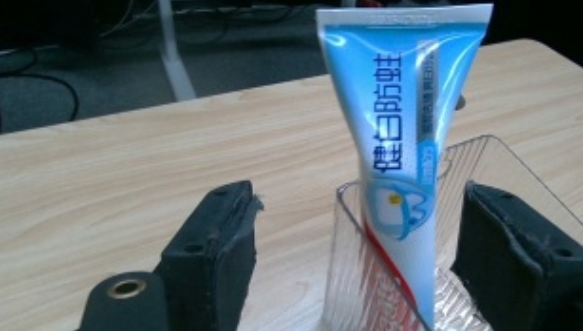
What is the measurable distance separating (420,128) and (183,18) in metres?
1.953

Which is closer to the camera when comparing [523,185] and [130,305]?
[130,305]

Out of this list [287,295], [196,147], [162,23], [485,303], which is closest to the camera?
[485,303]

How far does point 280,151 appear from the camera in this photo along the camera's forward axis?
1.251ft

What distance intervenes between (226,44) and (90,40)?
0.549 m

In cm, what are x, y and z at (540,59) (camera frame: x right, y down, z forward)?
(34.7, -14.7, 56.1)

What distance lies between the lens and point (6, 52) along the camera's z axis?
160.1cm

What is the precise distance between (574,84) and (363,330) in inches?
19.22

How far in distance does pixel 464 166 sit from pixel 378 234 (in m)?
0.096

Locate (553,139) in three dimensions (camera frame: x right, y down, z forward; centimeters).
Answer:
(28.1, -2.8, 42.6)

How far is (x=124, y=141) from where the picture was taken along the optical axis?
14.79 inches

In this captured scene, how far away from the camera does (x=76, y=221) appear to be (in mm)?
309

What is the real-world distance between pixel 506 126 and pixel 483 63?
0.453 ft

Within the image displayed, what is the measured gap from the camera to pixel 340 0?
1.834m

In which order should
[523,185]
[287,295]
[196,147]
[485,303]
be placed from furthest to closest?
[196,147]
[287,295]
[523,185]
[485,303]

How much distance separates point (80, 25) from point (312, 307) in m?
1.407

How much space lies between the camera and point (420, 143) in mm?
146

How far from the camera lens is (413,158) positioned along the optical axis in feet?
0.483

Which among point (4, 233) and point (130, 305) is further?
point (4, 233)

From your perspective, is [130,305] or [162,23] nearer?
[130,305]

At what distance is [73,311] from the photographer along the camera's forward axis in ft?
0.850

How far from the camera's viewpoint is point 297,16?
203.5 cm

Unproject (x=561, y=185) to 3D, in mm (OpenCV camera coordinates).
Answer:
(256, 19, 373)
